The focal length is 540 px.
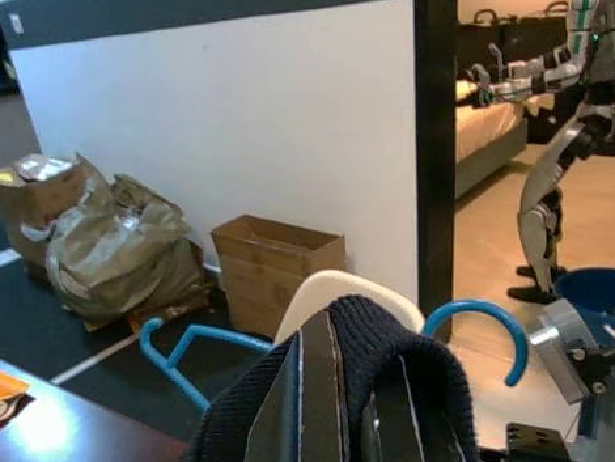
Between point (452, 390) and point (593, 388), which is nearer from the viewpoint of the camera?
point (452, 390)

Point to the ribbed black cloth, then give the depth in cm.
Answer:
(401, 352), 8.4 cm

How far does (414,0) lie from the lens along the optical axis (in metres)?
1.25

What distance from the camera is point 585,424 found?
27.9 centimetres

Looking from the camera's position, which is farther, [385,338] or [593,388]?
[593,388]

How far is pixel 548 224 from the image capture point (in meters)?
1.67

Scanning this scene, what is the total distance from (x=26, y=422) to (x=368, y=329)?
0.58m

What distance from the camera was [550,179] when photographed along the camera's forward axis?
5.342ft

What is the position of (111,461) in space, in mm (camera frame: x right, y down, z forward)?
(-184, 216, 489)

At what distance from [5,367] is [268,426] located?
0.69 metres

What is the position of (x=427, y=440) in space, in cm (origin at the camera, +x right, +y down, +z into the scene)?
(1.6, 2.9, 7.2)

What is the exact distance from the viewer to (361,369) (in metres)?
0.08

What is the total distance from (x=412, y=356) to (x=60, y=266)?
71.06 inches

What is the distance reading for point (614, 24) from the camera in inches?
56.21

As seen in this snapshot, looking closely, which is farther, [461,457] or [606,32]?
[606,32]

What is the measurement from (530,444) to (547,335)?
0.07 meters

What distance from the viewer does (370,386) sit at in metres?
0.08

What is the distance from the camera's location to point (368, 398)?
0.08 meters
